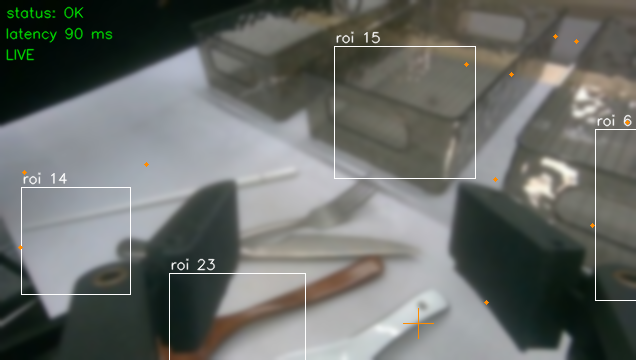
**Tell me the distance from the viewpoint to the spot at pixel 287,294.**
22.5 centimetres.

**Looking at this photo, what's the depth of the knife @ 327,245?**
25.7 centimetres.

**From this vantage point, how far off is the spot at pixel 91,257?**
27.1 centimetres.

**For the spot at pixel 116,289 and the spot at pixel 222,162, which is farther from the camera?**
The spot at pixel 222,162.

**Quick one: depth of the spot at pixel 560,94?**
28.8 centimetres.

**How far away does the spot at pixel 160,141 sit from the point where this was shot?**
38.0 centimetres.

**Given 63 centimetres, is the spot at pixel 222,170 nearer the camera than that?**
Yes.

